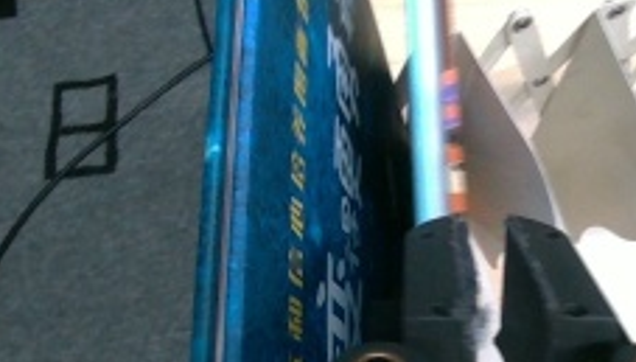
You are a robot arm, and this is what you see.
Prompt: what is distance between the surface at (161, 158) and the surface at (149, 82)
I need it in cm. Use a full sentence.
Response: The segment joining the surface at (161, 158) and the surface at (149, 82) has a length of 17 cm.

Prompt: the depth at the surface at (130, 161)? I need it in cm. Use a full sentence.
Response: The distance from the camera to the surface at (130, 161) is 119 cm.

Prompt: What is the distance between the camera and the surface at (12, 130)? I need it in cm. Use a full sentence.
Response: Seen from the camera, the surface at (12, 130) lies at a depth of 124 cm.

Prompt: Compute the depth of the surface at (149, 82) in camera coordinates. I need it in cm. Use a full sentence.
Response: From the viewpoint of this photo, the surface at (149, 82) is 126 cm away.

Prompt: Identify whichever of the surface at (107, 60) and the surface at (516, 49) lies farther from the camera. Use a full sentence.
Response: Depth comparison of the surface at (107, 60) and the surface at (516, 49): the farther is the surface at (107, 60).

